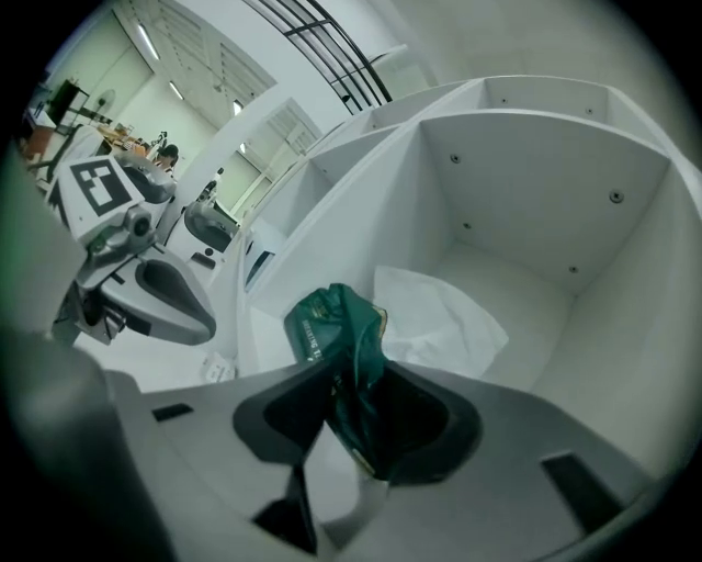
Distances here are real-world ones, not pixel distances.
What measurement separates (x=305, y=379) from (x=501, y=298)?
0.986ft

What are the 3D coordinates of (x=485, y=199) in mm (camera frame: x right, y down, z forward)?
(176, -109, 178)

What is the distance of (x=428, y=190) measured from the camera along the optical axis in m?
0.210

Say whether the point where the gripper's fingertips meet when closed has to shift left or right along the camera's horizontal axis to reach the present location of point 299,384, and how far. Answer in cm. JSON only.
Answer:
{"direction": "left", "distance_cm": 2.1}

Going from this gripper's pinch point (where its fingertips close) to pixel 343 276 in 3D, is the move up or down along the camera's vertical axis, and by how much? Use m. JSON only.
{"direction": "up", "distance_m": 0.057}

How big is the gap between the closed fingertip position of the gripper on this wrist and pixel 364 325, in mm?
27

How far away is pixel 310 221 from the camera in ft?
0.519

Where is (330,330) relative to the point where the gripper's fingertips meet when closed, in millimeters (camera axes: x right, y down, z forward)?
(-13, -12, 22)

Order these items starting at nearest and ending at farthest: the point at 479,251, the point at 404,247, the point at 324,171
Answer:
1. the point at 404,247
2. the point at 479,251
3. the point at 324,171

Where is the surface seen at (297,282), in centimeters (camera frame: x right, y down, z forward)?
(-6.1, 0.3, 16.7)

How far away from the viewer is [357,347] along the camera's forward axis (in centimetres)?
11.1

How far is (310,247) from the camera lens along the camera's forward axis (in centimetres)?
16.0

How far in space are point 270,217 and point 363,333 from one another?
19.90 inches

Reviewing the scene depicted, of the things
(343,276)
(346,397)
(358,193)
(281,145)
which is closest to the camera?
(346,397)

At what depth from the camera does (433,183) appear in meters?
0.209

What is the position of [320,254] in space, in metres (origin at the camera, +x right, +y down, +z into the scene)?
(-0.037, -0.027, 0.169)

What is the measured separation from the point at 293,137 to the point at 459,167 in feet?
9.619

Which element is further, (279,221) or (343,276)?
(279,221)

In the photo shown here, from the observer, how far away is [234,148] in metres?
1.148

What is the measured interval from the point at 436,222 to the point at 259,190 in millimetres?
6384

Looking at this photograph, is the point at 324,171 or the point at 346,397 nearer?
the point at 346,397

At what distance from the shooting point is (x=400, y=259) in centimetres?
24.5

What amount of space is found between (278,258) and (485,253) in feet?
1.117

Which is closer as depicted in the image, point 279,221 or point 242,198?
point 279,221

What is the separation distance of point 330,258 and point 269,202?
420 millimetres

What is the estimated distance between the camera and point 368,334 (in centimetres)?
11.7

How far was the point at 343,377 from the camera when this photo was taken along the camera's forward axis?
10.7 cm
